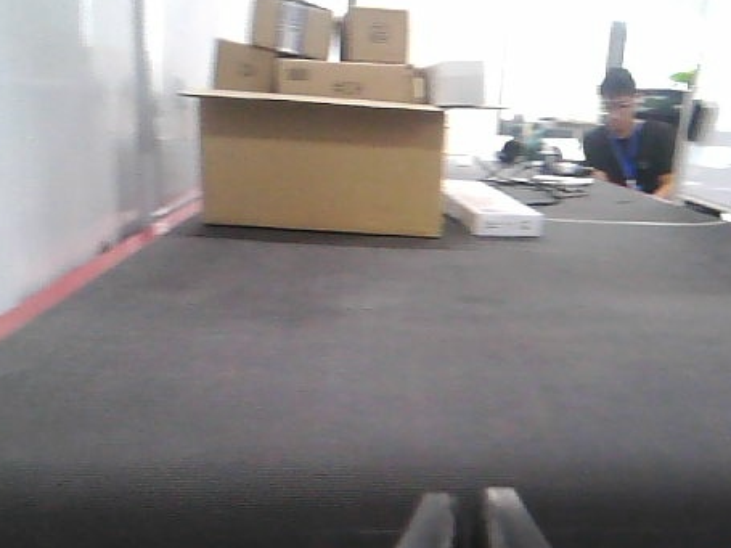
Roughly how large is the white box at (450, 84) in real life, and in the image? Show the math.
Actual size ≈ 9.8 cm
Edges: (428, 84), (484, 84)
Apparent size = 484 - 428 = 56 px
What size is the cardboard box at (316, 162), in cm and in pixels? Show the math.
Actual size ≈ 43.4 cm
Edges: (202, 156), (441, 170)
Apparent size = sqrt((441 - 202)^2 + (170 - 156)^2) = 239 px
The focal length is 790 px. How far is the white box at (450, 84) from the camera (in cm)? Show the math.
Depth = focal length * actual size / apparent size = 790 * 9.8 / 56 = 138.3 cm
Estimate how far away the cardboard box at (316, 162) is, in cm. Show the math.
Depth = focal length * actual size / apparent size = 790 * 43.4 / 239 = 143.5 cm
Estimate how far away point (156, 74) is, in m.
1.686
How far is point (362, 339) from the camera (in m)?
0.863
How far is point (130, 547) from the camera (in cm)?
56.9
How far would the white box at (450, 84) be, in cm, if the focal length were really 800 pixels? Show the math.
Depth = focal length * actual size / apparent size = 800 * 9.8 / 56 = 140.0 cm
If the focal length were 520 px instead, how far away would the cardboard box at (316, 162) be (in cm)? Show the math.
Depth = focal length * actual size / apparent size = 520 * 43.4 / 239 = 94.4 cm
